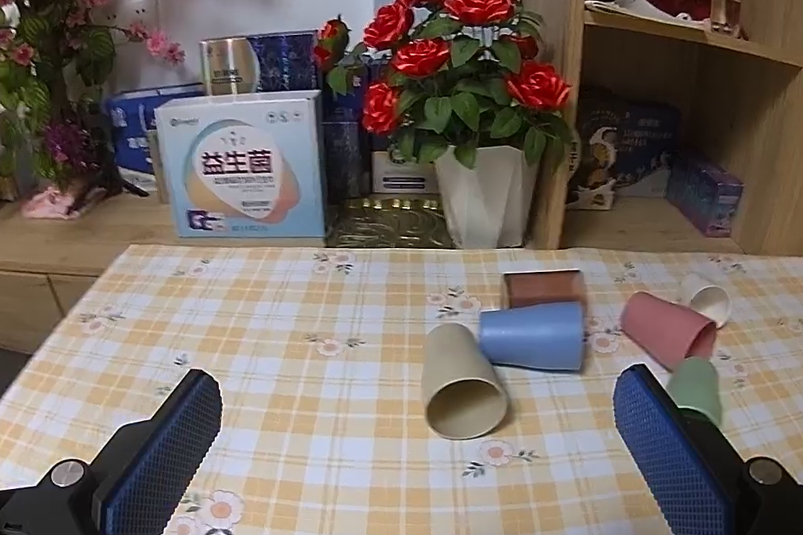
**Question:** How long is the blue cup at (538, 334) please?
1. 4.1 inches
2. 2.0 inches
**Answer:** 1

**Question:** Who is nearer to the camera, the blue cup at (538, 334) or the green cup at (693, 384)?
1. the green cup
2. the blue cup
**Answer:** 1

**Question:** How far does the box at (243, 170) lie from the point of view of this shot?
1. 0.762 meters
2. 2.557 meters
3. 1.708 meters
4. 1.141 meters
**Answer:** 1

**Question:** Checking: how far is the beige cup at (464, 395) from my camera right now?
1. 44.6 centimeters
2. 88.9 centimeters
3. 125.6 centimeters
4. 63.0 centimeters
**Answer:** 1

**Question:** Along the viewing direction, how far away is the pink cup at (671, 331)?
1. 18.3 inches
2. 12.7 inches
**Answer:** 1

